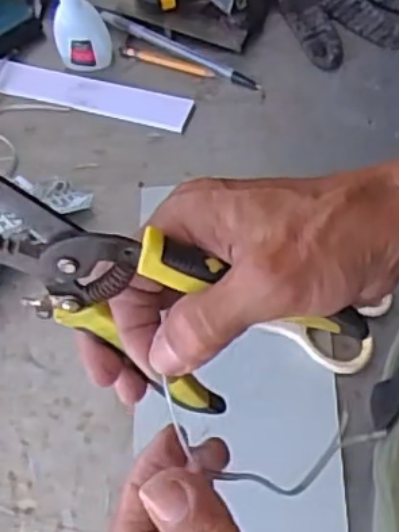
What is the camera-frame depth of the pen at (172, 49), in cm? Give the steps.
Edges: (99, 13), (262, 89)
True size across the line of sight ≈ 15.3 cm
Size in pixels = √((262 − 99)² + (89 − 13)²) = 180 px
Focal length ≈ 780 px
Depth = focal length × true size / size in pixels = 780 × 15.3 / 180 = 66.3 cm
